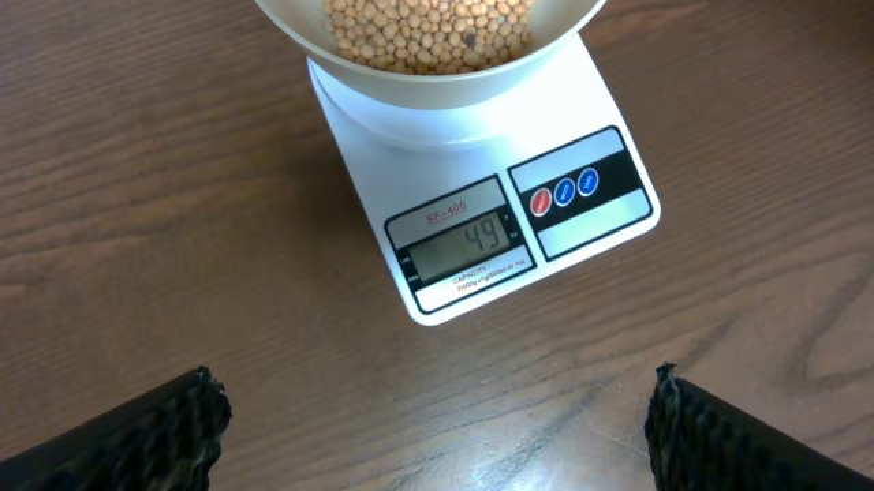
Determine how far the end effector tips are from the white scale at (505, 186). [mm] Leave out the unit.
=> 166
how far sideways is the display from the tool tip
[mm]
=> right by 21
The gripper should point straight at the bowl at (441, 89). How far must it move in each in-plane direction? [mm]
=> right by 1, then up by 51
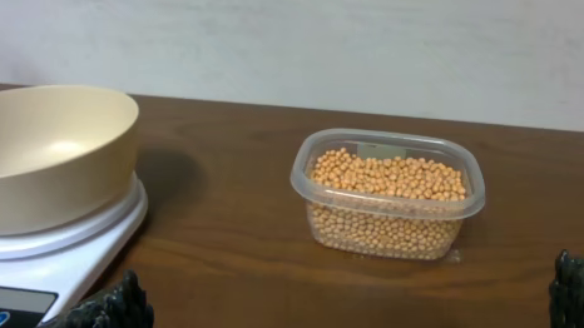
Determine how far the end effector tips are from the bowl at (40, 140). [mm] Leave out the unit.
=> 406
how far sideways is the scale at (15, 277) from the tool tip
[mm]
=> left by 228
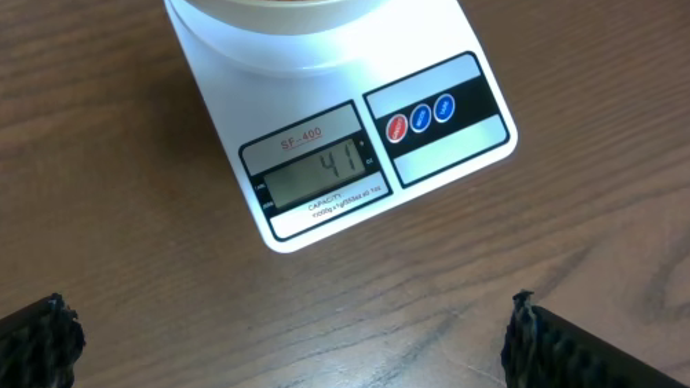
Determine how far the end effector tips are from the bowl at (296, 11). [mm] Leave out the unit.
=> 120
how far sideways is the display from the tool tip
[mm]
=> right by 17
